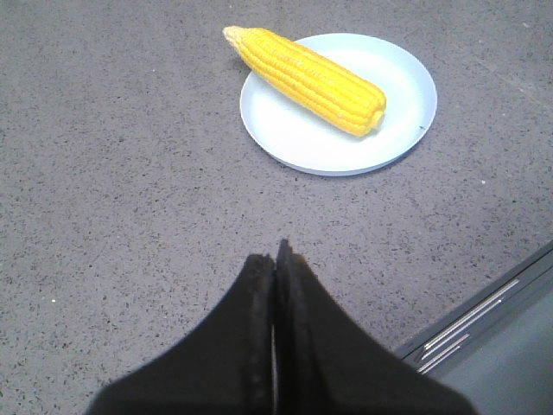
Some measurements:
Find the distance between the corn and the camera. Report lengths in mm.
363 millimetres

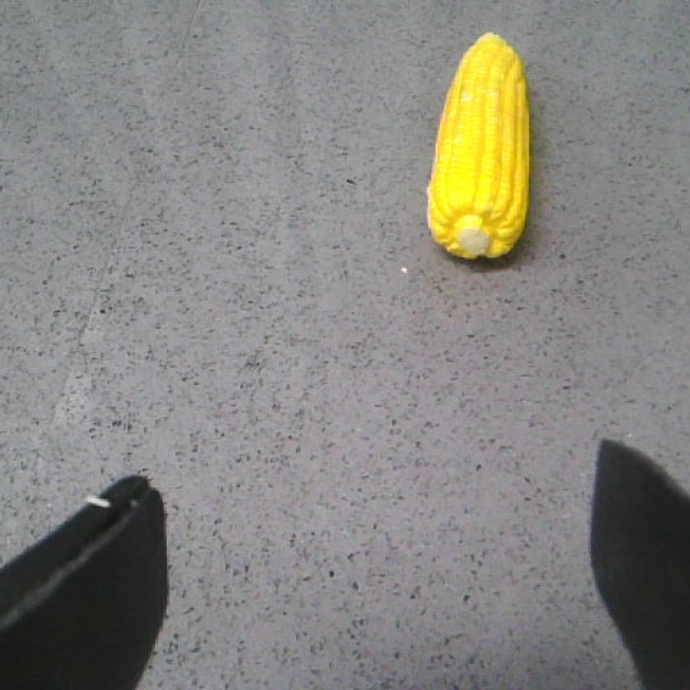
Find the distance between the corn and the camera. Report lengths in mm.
338 millimetres

